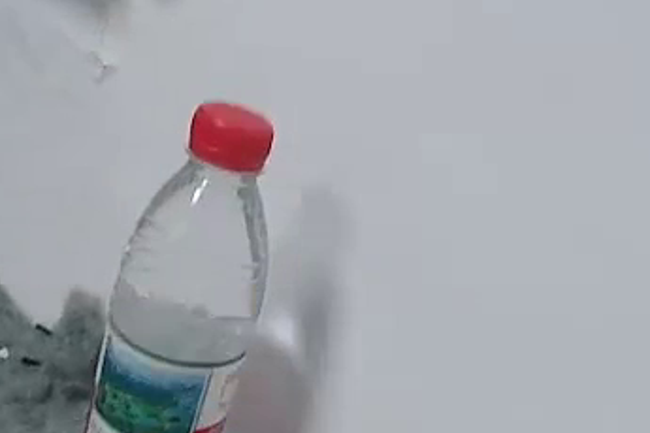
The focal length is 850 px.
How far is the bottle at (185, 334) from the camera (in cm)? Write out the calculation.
Real span ~ 6.0 cm
Edges: (107, 317), (252, 350)
Span in pixels = sqrt((252 - 107)**2 + (350 - 317)**2) = 149 px
Distance from the camera = focal length * real span / span in pixels = 850 * 6.0 / 149 = 34.2 cm
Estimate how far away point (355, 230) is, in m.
0.38
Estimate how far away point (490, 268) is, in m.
0.35
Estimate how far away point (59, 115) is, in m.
0.47
